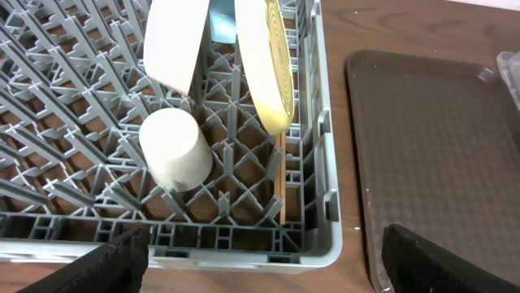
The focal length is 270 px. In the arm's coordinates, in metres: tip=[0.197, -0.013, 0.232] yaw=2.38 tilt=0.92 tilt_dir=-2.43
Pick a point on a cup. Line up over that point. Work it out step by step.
Cup: pixel (175, 150)
Spot straight below the gripper: (237, 261)
Error right in the image: about -0.065 m
Error up in the image: about 0.097 m
Image right, in the arm's axes = (cos(yaw), sin(yaw)) = (cos(2.38), sin(2.38)) = (-0.724, 0.690)
Image up, in the arm's axes = (-sin(yaw), cos(yaw)) = (-0.690, -0.724)
Move = error right * image right + error up * image up = -0.065 * (-0.724, 0.690) + 0.097 * (-0.690, -0.724) = (-0.020, -0.115) m
Goal = tip + move = (0.197, -0.013) + (-0.020, -0.115) = (0.177, -0.128) m
Distance to move = sqrt((-0.020)^2 + (-0.115)^2) = 0.117 m
Lined up before moving (within 0.02 m)? 0.117 >= 0.02, so no
